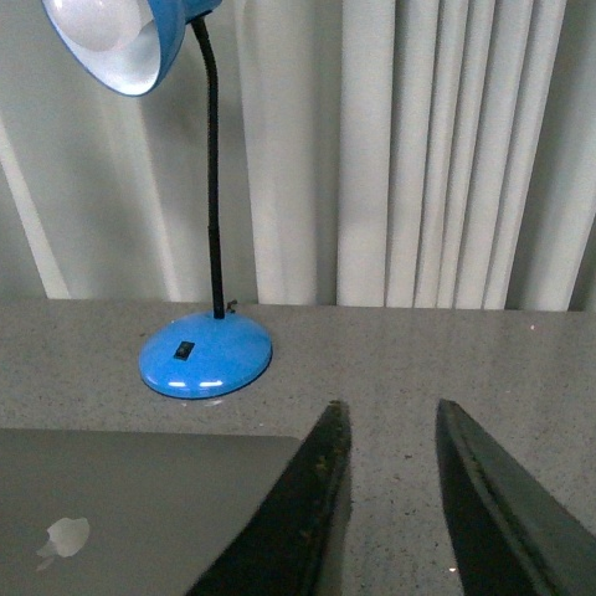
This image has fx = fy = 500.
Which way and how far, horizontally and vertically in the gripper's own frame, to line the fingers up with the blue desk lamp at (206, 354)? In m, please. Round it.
Left 0.14 metres, then down 0.22 metres
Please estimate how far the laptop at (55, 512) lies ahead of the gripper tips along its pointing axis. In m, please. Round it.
Approx. 0.16 metres
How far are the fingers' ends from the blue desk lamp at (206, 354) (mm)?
Approx. 420 millimetres
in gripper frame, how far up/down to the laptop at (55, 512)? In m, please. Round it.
Down 0.24 metres
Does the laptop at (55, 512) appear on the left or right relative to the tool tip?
Left
